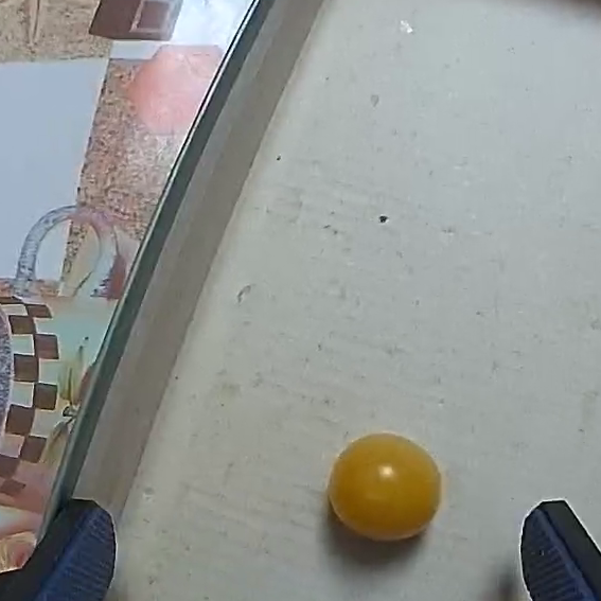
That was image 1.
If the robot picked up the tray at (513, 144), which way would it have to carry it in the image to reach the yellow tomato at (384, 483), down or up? Down.
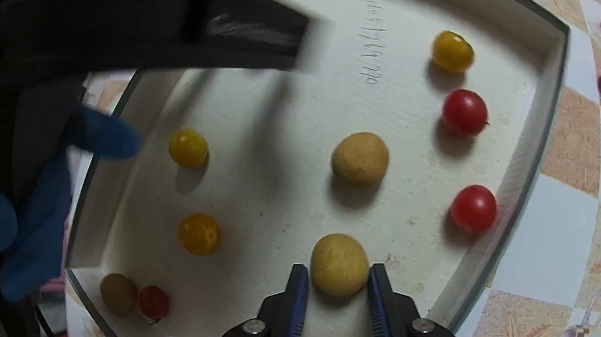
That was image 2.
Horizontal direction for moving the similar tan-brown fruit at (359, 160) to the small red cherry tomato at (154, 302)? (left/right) Left.
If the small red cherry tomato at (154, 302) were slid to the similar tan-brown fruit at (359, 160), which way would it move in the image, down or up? Up.
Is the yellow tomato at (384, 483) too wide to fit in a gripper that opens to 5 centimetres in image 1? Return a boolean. False
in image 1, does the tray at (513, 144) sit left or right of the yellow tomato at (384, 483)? Right.
